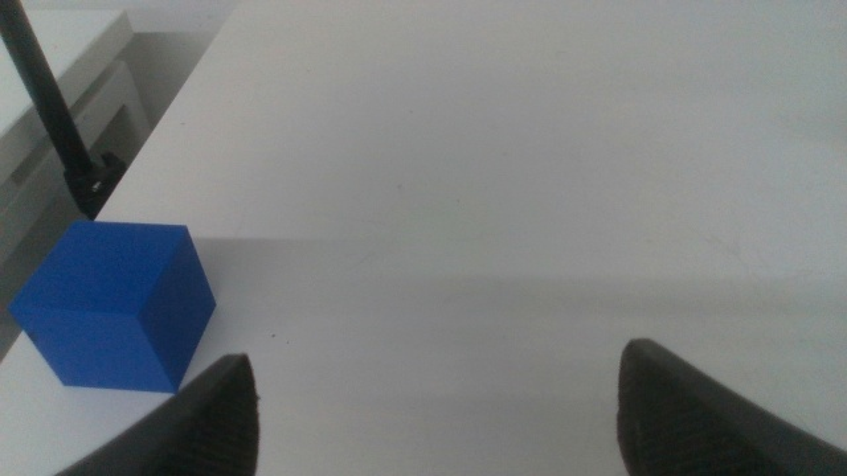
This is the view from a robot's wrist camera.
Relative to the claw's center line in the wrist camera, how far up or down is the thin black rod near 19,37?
5.0 centimetres up
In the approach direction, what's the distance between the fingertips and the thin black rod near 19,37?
around 28.7 centimetres
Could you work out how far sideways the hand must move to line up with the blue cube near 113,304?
11.4 centimetres to the left
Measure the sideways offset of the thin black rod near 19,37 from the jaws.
24.9 centimetres to the left
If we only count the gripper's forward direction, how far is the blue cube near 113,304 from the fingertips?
around 9.0 centimetres
